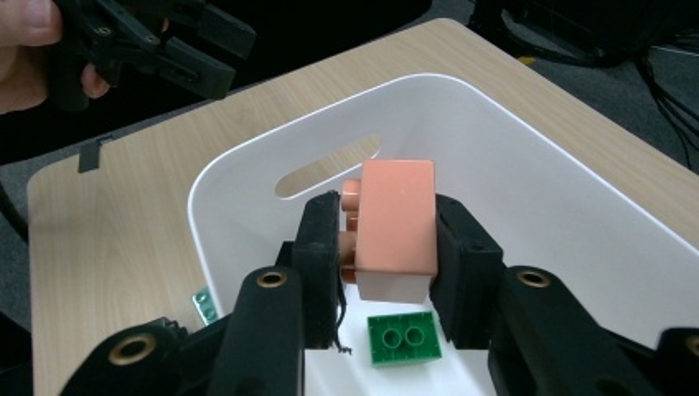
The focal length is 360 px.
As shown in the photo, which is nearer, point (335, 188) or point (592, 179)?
point (592, 179)

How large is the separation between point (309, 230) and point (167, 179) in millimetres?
357

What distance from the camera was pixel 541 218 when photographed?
0.216 m

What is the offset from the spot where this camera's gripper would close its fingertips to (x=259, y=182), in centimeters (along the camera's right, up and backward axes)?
(-6.4, 1.9, -11.0)

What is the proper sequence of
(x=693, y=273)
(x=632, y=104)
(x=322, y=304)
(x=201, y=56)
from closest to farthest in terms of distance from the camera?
(x=322, y=304), (x=693, y=273), (x=201, y=56), (x=632, y=104)

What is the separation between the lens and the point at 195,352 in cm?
6.2

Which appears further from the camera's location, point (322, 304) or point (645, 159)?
point (645, 159)

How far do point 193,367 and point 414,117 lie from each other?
0.222 meters

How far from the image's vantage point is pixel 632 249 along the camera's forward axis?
17.2cm

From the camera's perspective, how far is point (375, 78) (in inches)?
18.51

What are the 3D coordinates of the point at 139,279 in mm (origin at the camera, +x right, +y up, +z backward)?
(-186, -72, -317)

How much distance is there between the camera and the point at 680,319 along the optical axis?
166 millimetres

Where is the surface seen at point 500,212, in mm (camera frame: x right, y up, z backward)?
(105, -9, -245)

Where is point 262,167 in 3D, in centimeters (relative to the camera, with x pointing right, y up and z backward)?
(-5.1, 1.9, -21.6)

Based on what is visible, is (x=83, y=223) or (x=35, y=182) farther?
(x=35, y=182)

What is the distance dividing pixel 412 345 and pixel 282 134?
0.164 m

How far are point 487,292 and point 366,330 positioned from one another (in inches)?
8.57

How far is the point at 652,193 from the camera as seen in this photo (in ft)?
1.119

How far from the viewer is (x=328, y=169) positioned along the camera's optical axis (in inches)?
14.97

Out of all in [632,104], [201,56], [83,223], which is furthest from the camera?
[632,104]

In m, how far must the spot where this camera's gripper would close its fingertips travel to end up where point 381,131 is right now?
0.149

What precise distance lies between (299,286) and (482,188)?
0.694 feet

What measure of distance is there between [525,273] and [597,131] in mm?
412

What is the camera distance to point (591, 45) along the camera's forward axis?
57.94 inches

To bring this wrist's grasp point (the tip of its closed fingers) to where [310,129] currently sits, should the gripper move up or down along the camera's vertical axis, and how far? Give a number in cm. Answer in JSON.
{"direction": "up", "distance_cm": 5.0}

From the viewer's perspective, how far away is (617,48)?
4.637ft

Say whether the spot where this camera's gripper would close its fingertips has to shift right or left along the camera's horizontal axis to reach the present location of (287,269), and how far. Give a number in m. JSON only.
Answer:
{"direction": "left", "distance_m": 0.021}
